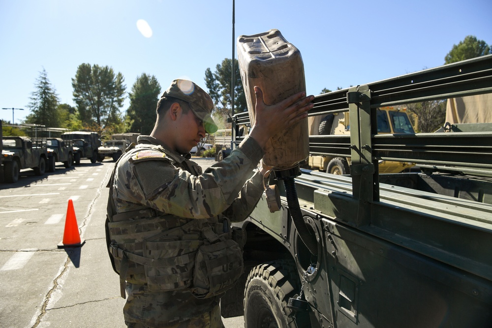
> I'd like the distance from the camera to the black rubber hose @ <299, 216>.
Approx. 4.8 ft
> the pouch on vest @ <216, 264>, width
Approx. 0.5 ft
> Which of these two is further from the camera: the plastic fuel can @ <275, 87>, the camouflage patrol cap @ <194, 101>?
The camouflage patrol cap
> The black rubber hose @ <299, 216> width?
Approx. 0.1 ft
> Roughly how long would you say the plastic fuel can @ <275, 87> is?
Approx. 1.3 ft
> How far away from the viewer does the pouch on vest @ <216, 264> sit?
Approx. 4.7 ft
